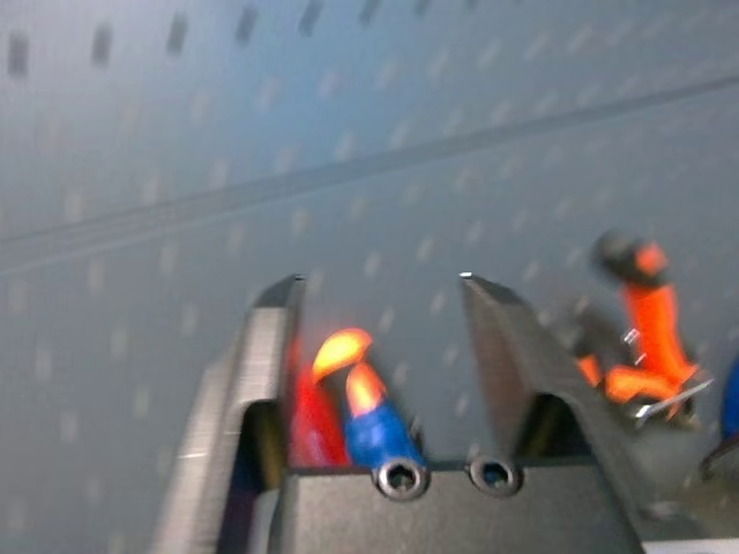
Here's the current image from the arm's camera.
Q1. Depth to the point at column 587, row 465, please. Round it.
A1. 7cm

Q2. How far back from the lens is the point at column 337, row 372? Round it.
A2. 18cm

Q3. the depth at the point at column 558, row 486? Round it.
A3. 6cm

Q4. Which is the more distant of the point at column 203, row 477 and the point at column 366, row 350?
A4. The point at column 366, row 350

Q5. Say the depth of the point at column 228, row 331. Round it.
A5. 18cm

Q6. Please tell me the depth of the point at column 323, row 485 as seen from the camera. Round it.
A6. 6cm

